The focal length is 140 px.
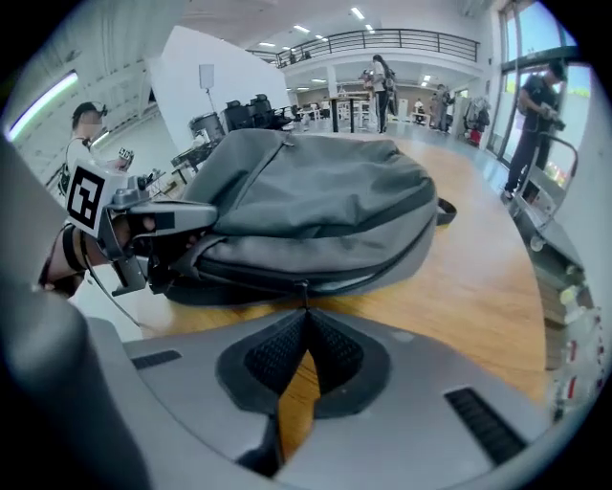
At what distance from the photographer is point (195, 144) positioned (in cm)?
111.6

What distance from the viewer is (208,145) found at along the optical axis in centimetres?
115.6

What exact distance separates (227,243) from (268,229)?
0.056 meters

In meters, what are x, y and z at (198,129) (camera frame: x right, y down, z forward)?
(-2.098, -2.081, 1.935)

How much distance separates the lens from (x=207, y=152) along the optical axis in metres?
1.178

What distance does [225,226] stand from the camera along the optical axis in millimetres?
177

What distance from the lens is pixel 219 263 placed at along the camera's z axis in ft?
0.502

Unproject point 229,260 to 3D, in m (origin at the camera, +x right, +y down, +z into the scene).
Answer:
(-0.090, 0.025, 0.152)

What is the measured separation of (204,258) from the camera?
0.154 m

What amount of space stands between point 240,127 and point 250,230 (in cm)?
352.4

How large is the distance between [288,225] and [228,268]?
0.286 feet

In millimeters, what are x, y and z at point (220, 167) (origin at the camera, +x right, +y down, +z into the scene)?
(-171, -138, 237)

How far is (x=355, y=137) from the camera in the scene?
0.603 metres

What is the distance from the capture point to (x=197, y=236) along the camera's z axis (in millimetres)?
184

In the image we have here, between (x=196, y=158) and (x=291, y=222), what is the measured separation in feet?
5.416

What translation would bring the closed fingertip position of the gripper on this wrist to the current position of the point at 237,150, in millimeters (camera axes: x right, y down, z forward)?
(-139, -234, 144)

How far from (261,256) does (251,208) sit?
0.234 feet

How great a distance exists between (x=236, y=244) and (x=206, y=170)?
0.194m

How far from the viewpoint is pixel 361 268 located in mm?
145
